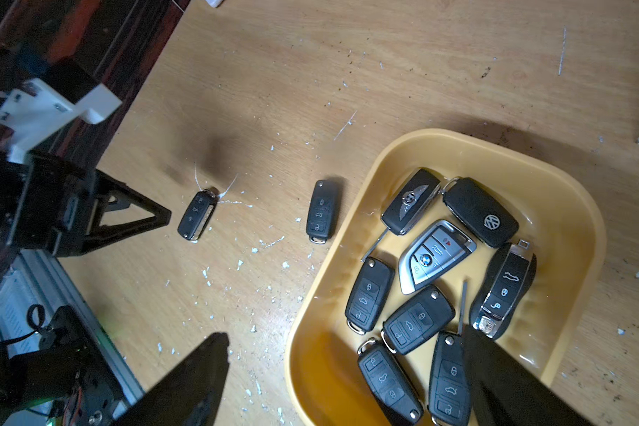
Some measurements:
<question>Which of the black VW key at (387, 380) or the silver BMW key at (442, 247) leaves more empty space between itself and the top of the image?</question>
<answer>The black VW key.</answer>
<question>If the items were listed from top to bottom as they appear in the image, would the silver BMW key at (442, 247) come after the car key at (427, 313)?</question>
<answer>No.</answer>
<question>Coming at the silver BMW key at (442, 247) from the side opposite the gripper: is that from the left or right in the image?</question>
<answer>Right.</answer>
